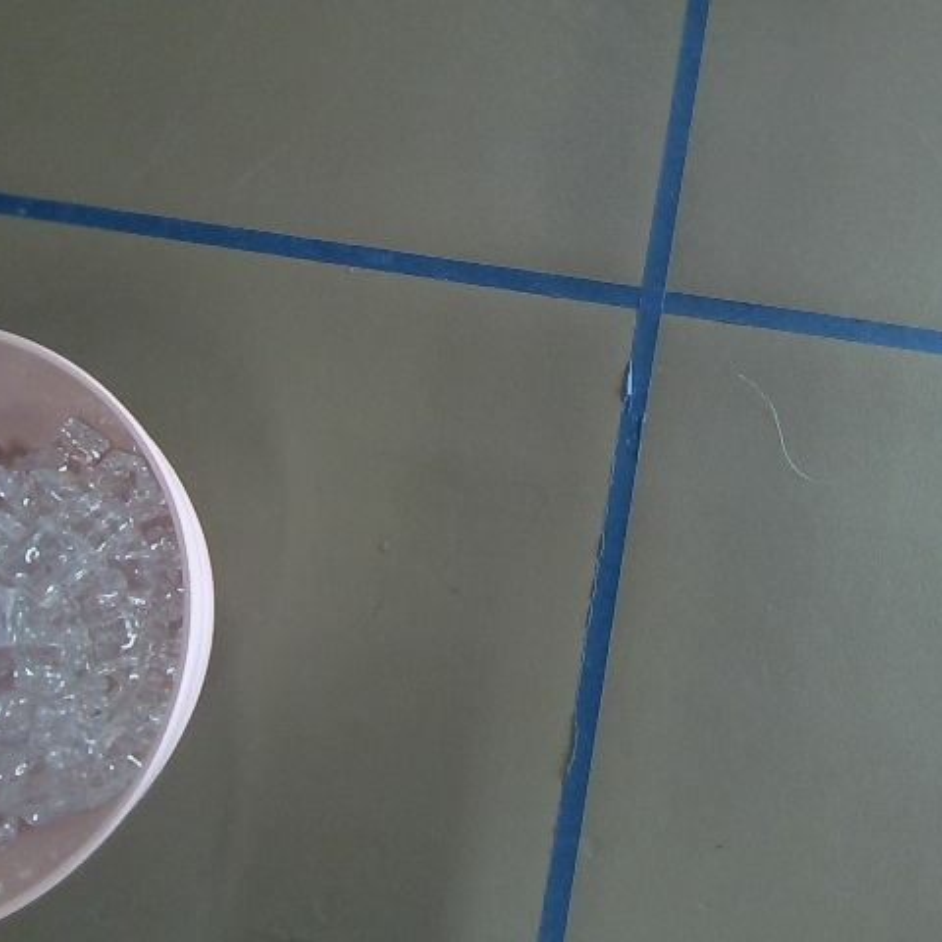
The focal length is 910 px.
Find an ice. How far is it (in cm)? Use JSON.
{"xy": [32, 574], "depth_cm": 34.4}
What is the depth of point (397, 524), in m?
0.388
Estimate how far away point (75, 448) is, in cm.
35.6
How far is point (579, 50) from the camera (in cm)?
41.8
